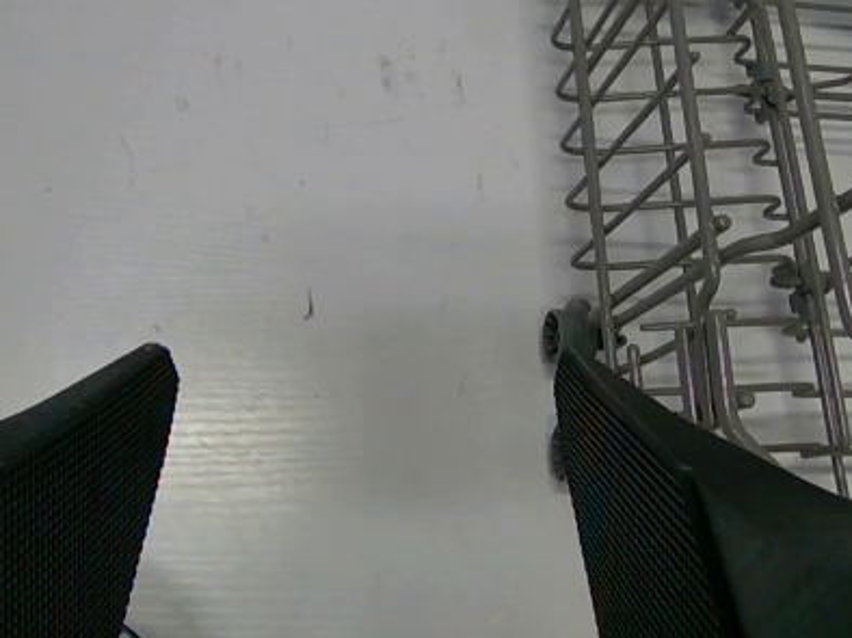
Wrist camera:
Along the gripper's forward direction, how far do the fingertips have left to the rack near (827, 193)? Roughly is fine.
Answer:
7 cm
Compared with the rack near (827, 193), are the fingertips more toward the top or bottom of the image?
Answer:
Bottom
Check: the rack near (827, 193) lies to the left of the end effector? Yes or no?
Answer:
No
